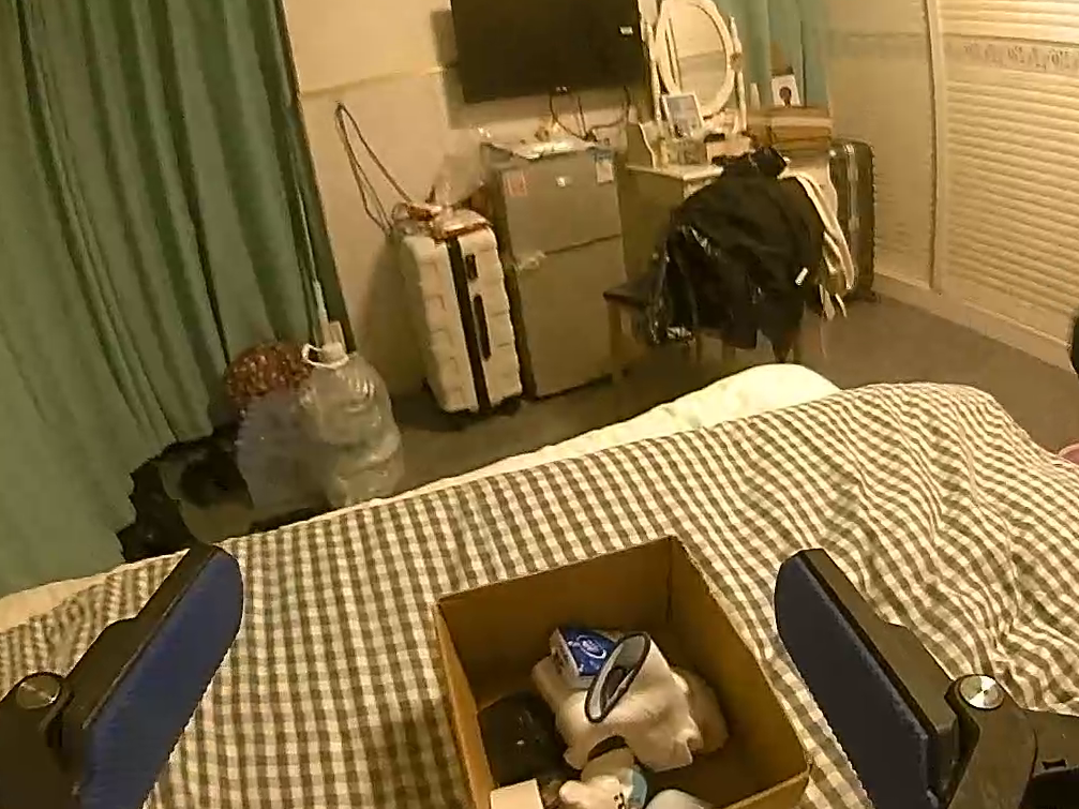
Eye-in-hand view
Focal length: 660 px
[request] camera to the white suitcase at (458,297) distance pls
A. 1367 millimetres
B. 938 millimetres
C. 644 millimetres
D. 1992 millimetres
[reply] D
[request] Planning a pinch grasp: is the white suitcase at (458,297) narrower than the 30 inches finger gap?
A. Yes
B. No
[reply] A
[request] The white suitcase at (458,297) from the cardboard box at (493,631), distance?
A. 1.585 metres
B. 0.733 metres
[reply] A
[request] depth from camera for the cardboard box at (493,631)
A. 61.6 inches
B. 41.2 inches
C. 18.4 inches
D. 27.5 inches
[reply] C
